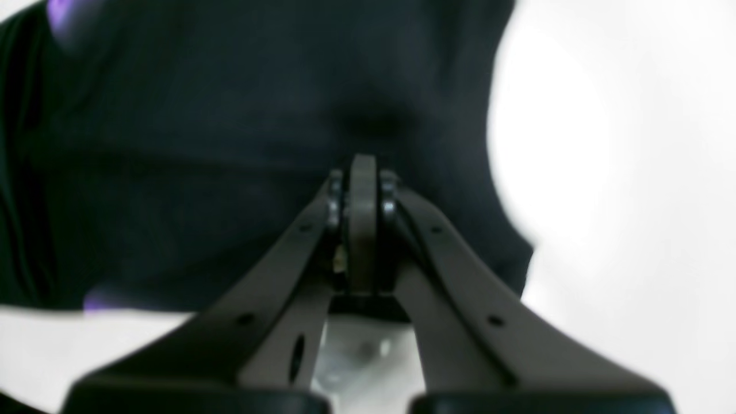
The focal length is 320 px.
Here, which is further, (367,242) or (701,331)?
(701,331)

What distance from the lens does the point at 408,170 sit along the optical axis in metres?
0.175

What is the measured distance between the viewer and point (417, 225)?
0.284ft

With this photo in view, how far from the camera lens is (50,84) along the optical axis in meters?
0.178

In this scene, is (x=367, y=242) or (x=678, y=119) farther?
(x=678, y=119)

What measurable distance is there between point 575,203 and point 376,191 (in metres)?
0.139

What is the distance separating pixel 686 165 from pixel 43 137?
0.366m

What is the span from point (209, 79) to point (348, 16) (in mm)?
84

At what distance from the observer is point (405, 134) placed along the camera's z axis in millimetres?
174

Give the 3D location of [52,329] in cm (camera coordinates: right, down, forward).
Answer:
(-19.8, 7.6, 19.4)

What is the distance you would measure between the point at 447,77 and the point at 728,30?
15.8 centimetres

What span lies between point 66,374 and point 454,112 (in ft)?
0.940

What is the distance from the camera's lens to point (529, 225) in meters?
0.179

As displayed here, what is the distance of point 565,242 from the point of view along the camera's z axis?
18.0 cm

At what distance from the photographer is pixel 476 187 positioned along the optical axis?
17.6 cm

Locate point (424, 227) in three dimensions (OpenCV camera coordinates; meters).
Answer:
(0.015, 0.005, 0.086)

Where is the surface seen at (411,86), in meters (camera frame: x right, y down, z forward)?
(0.023, -0.065, 0.169)

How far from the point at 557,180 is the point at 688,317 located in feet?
0.363

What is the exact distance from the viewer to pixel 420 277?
7.9cm

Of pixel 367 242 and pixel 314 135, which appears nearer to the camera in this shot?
pixel 367 242

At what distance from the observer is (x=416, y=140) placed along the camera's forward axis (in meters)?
0.174
